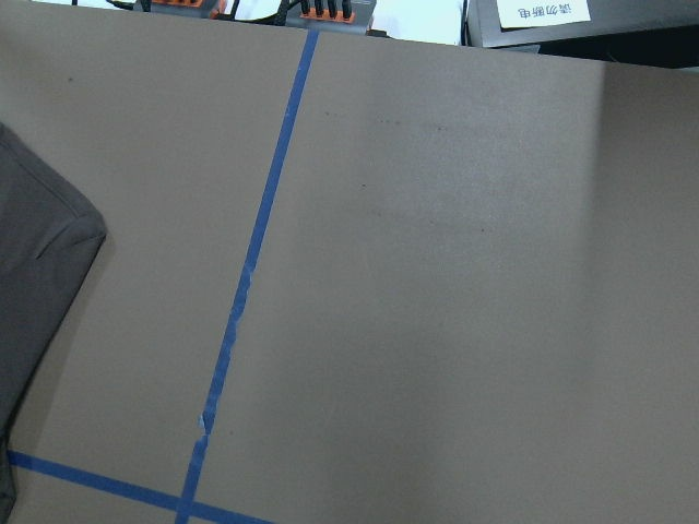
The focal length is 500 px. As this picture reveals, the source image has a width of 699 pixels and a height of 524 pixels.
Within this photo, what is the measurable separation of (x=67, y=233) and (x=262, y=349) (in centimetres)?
19.9

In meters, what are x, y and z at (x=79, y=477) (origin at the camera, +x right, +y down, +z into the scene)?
(-0.204, 0.163, 0.378)

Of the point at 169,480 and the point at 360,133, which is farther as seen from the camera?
the point at 360,133

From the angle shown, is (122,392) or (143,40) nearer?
(122,392)

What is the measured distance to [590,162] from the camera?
1.291 ft

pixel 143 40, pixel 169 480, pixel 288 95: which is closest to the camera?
pixel 169 480

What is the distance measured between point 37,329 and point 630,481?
17.95 inches

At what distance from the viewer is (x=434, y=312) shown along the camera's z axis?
0.378 meters

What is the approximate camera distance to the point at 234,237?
0.411 m

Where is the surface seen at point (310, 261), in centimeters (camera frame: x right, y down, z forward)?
(-3.2, 0.1, 39.9)

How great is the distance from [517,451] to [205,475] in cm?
22.3

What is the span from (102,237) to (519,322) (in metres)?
0.341

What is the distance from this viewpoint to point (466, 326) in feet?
1.224

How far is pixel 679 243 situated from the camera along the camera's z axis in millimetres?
371

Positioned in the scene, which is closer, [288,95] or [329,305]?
[329,305]

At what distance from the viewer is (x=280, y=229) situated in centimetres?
40.8

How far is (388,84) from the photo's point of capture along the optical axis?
16.89 inches

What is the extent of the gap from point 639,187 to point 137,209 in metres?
0.403

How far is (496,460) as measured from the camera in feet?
1.144

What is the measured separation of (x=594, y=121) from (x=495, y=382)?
0.725ft

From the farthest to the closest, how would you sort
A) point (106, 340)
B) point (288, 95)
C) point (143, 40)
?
point (143, 40)
point (288, 95)
point (106, 340)

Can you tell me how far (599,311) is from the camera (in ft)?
1.200

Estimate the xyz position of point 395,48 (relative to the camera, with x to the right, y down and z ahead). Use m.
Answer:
(0.039, -0.183, 0.436)
